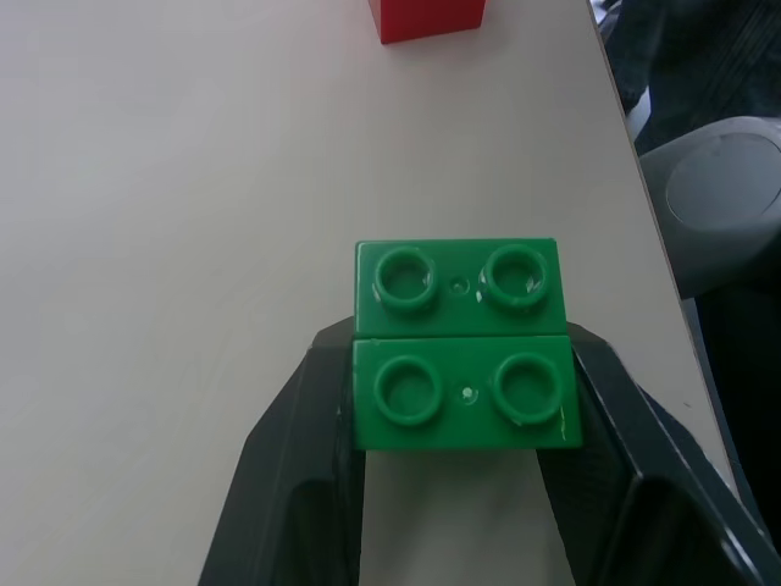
4 centimetres: is the green cube near (430, 393) wider than that?
No
Tell me the distance between the green cube near (430, 393) and the red cube near (399, 18). Round it. Don't use digits.
Twelve centimetres
What's the biggest dimension of the green cube near (430, 393)? Round it. Don't use digits.
Three centimetres
Say the depth of the red cube near (399, 18). Round it. Don't use digits.
Fourteen centimetres
